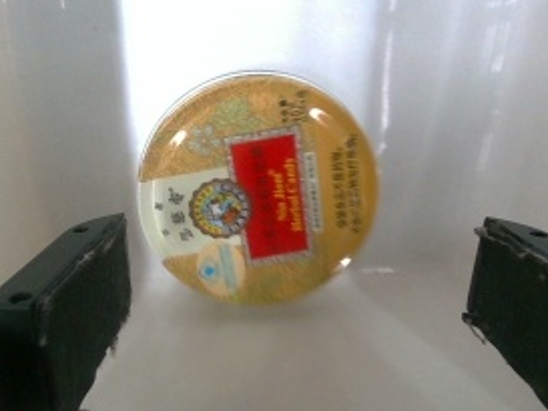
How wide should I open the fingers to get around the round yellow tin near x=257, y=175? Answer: 6.8 cm
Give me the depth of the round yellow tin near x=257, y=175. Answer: 12.3 cm
